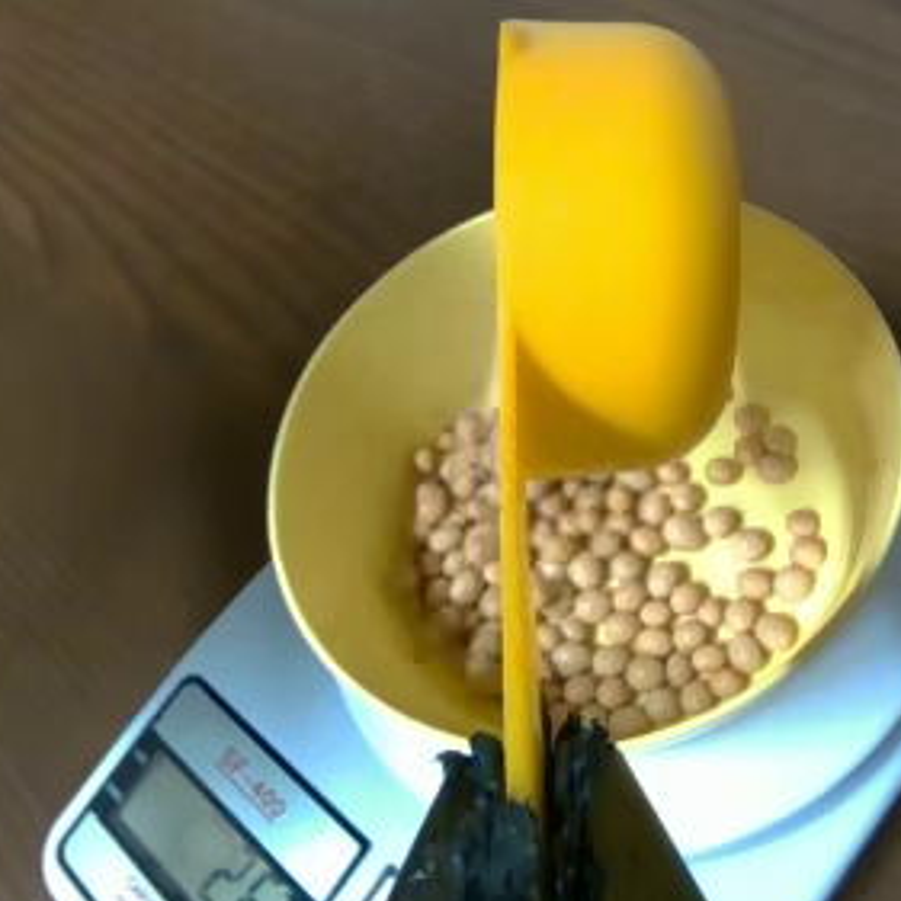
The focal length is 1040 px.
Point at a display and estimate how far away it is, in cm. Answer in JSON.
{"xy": [213, 867], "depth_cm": 23.8}
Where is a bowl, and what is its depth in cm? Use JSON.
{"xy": [399, 373], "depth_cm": 23.1}
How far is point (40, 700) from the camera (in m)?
0.295
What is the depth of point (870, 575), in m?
0.161
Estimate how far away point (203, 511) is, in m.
0.313
